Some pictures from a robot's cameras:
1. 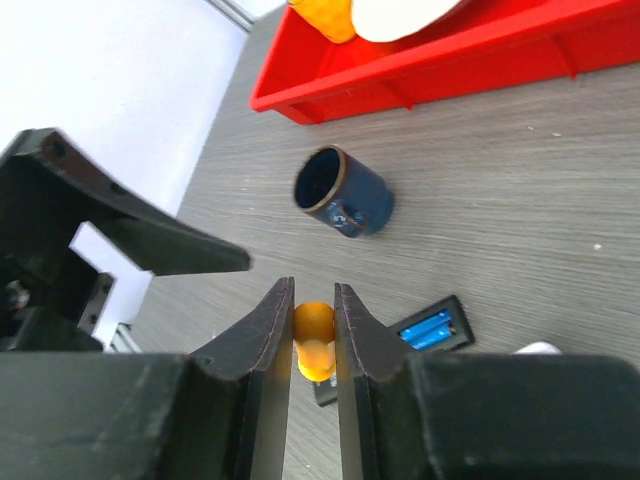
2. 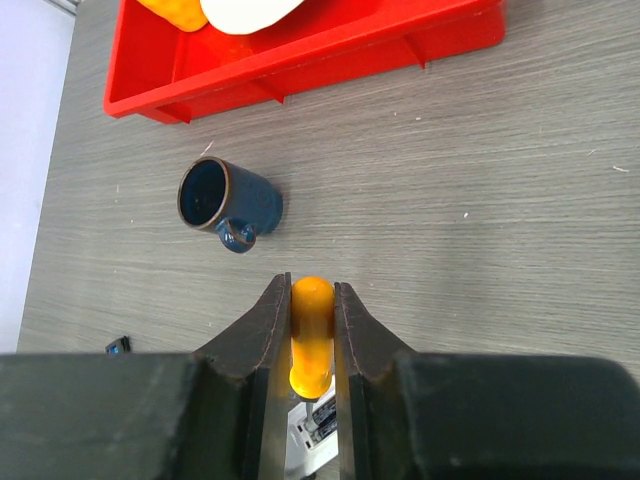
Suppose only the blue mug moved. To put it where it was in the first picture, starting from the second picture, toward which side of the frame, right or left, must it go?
right
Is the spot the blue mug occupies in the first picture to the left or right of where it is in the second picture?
right
